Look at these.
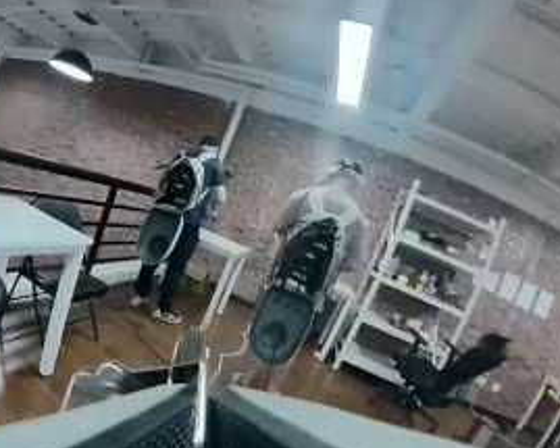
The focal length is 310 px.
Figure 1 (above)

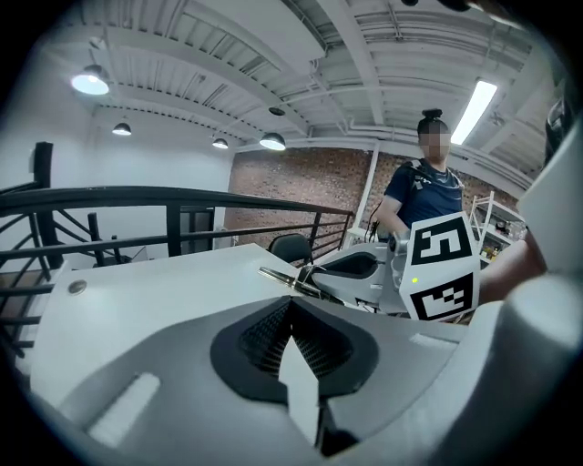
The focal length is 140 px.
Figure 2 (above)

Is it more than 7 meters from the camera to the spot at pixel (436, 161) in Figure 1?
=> Nope.
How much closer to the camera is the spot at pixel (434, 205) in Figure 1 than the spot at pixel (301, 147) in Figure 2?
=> 0.56 meters.
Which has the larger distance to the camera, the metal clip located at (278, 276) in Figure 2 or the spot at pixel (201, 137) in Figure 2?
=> The spot at pixel (201, 137) in Figure 2.
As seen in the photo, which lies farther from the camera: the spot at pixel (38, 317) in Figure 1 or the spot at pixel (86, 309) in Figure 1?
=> The spot at pixel (86, 309) in Figure 1.
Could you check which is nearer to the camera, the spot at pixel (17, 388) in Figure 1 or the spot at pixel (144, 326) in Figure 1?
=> The spot at pixel (17, 388) in Figure 1.
